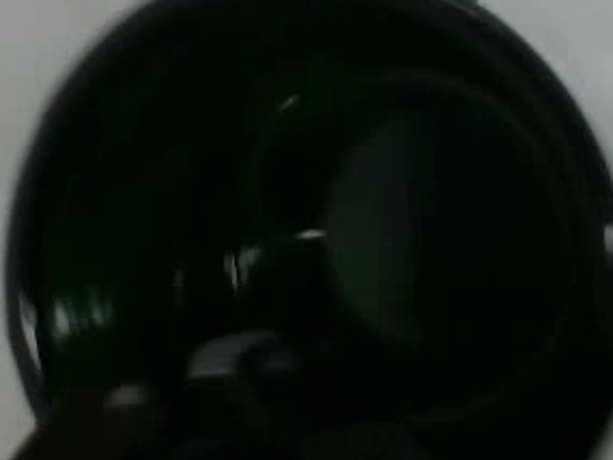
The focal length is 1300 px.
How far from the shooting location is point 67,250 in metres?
0.206

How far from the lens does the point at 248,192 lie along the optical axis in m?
0.224

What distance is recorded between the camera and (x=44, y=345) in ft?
0.661

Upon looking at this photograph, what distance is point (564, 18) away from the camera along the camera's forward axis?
9.60 inches

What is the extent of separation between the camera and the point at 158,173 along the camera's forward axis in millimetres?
215

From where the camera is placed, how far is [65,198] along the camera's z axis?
205 mm

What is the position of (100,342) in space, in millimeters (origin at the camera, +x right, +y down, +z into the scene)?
(-33, 18, 209)

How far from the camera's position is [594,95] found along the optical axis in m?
0.244

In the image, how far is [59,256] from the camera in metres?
0.205

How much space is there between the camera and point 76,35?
265mm

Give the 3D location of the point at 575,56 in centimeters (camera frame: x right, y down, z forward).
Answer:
(5.0, -3.3, 24.4)
